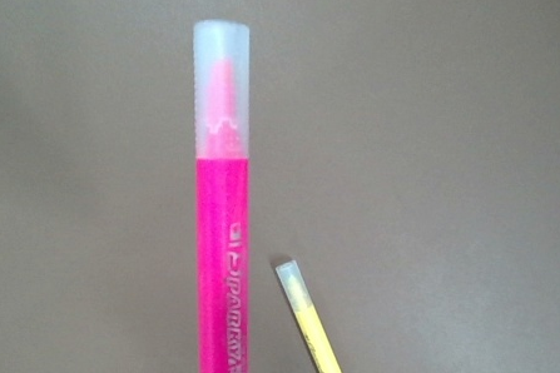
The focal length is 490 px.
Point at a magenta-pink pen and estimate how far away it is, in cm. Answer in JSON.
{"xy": [221, 40], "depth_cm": 12.5}
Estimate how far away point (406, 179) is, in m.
0.346
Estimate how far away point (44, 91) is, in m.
0.315
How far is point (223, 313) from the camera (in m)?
0.140
